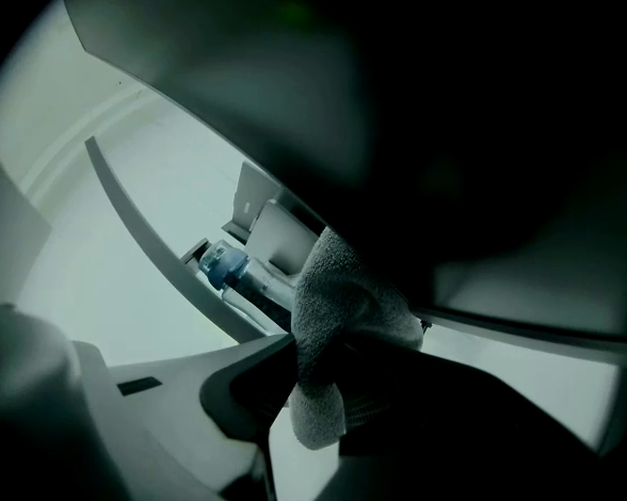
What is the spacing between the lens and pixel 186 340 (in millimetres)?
777

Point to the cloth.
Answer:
[339,325]

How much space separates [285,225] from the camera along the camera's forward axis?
14.62 inches

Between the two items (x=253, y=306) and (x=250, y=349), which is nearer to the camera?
(x=250, y=349)

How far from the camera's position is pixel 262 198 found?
1.992 feet

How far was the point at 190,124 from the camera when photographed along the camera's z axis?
1184mm

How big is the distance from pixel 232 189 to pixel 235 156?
0.39 meters

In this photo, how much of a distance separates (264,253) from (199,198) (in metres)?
1.03

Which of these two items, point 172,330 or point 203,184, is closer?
point 172,330

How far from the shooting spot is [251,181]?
55.2cm

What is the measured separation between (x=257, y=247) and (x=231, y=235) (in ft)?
1.75

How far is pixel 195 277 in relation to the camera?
0.348 ft

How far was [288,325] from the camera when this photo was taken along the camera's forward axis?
0.20 m

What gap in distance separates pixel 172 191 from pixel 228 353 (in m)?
1.58

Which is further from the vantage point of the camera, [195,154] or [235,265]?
[195,154]

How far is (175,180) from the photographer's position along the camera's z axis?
3.479 ft

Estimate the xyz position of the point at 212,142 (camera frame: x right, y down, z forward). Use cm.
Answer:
(-99.4, -107.6, 127.6)

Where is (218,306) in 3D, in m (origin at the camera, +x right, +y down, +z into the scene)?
(-0.074, 0.043, 0.110)
